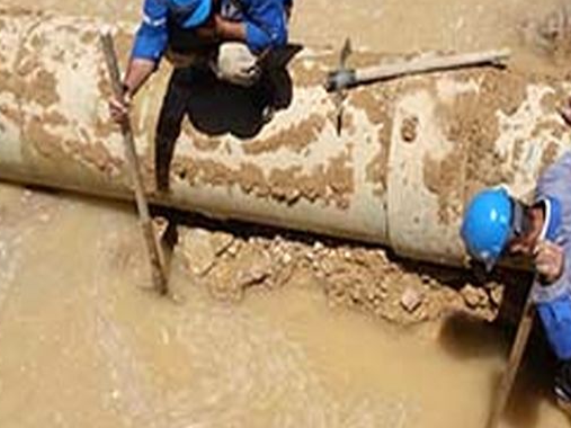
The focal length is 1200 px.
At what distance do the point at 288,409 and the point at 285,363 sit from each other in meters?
0.26

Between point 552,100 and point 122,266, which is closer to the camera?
point 552,100

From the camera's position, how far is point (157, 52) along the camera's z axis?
557 centimetres

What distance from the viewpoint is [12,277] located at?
673 centimetres

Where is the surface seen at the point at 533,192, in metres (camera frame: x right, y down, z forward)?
(1.13, -0.10, 5.43)

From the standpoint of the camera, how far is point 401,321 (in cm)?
630

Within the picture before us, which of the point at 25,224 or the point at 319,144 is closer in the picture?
the point at 319,144

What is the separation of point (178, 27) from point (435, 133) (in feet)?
4.22

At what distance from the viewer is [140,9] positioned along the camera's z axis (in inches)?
296

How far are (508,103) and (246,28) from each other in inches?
49.6

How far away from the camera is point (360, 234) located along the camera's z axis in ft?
19.9

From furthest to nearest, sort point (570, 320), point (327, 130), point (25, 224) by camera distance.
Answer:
point (25, 224) → point (327, 130) → point (570, 320)

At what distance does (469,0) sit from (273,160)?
2113mm

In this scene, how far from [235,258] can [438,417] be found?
1397 mm

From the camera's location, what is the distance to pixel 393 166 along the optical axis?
18.6 ft

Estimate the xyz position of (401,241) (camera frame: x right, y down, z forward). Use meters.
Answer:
(0.57, 0.14, 5.91)

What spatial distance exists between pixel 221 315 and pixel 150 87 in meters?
1.31

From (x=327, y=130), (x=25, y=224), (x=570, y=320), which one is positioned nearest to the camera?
(x=570, y=320)

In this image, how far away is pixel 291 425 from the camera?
6.11 m

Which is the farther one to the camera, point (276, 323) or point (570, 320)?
point (276, 323)

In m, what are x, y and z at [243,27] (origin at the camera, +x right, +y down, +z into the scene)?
(-0.18, -0.83, 5.37)

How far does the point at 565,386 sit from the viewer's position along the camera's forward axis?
579 centimetres

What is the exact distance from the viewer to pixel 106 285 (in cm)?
662
